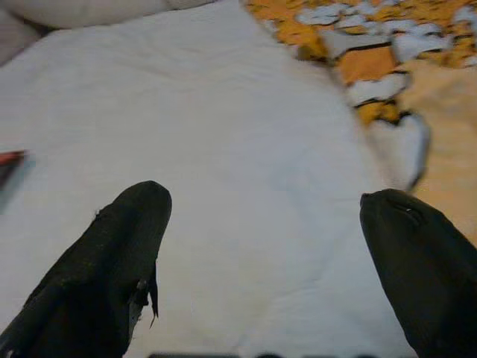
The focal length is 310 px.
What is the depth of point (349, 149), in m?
0.370
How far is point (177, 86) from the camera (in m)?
0.569
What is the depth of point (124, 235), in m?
0.068
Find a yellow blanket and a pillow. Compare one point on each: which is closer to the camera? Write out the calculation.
Yellow blanket: pixel (401, 55), depth ≈ 42.5 cm
Pillow: pixel (63, 14), depth ≈ 98.9 cm
Comparison: 42.5 < 98.9
Closer: yellow blanket
